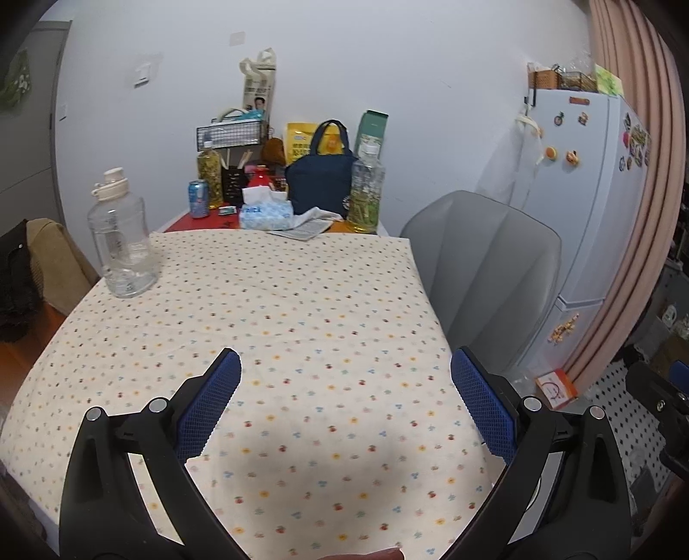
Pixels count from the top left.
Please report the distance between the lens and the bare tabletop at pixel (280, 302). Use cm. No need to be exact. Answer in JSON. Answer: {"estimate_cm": 42}
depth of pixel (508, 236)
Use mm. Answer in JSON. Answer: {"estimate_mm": 582}
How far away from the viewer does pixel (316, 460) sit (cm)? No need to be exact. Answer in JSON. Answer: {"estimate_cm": 21}
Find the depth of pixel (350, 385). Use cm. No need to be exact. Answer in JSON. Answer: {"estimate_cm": 30}
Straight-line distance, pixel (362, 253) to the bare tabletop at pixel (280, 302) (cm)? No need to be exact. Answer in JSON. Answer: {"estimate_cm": 25}
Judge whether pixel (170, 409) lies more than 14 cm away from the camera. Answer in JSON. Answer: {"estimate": false}
